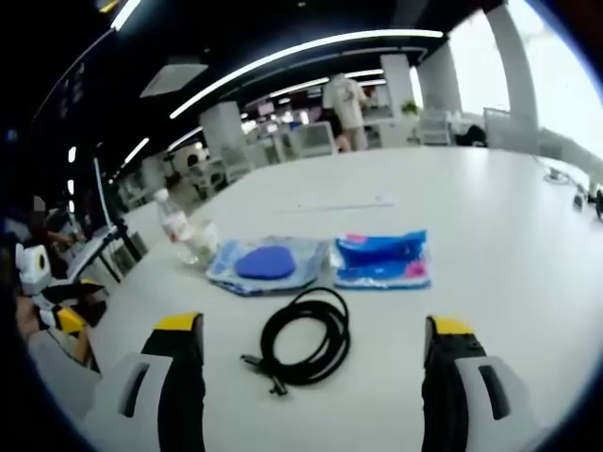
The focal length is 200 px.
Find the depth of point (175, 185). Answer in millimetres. 4564 mm
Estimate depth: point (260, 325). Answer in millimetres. 229 mm
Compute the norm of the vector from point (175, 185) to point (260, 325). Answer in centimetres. 588.7 cm
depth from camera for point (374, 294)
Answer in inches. 9.1 in
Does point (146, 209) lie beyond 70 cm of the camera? yes
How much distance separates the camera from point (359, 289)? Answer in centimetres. 24.4 cm
